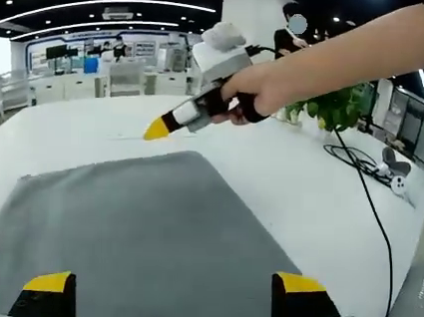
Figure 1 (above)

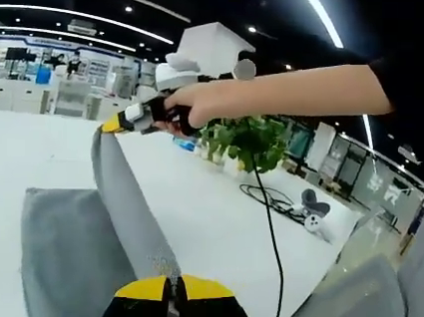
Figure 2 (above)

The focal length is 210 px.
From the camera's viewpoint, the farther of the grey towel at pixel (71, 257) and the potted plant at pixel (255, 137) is the potted plant.
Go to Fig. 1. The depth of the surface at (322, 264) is 22.1 centimetres.
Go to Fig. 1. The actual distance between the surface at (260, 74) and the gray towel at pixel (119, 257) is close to 25.3 centimetres.
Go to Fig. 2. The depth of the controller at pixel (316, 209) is 81.6 centimetres.
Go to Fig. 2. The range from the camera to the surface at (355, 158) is 574.1 centimetres.
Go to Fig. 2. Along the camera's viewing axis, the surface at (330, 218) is 92.4 centimetres out.
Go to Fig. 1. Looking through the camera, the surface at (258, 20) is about 293.0 centimetres away.
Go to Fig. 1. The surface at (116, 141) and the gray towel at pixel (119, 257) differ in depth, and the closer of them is the gray towel at pixel (119, 257).
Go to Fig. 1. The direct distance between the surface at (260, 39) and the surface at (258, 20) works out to 35.5 centimetres.
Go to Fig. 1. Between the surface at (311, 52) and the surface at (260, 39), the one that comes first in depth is the surface at (311, 52).
